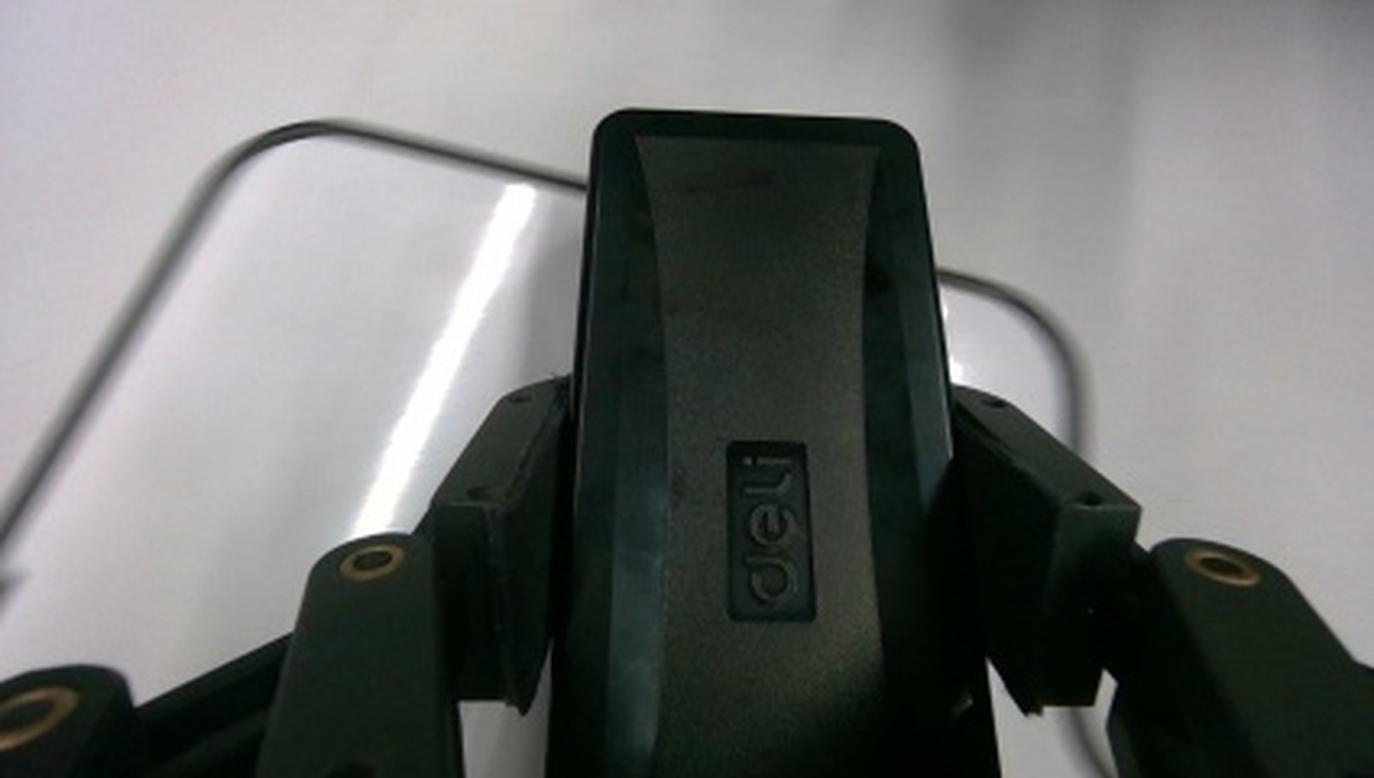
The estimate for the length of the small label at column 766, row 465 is 1.9 centimetres.
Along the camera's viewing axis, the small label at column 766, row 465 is 8.0 centimetres out.
